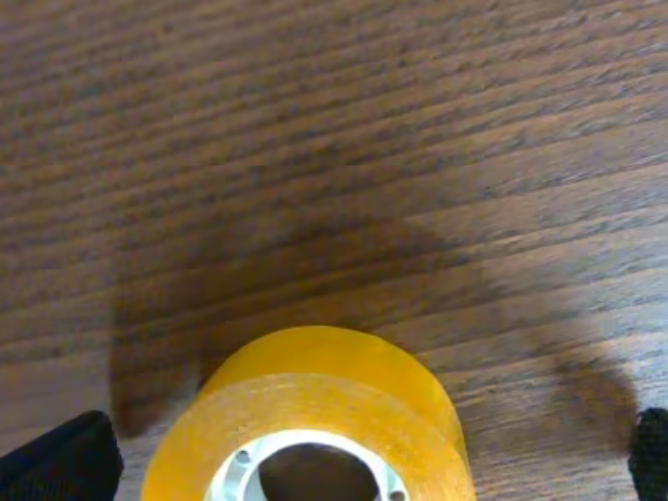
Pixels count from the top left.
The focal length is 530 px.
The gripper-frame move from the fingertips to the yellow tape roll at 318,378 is 1 centimeter left, 2 centimeters up and 1 centimeter back.
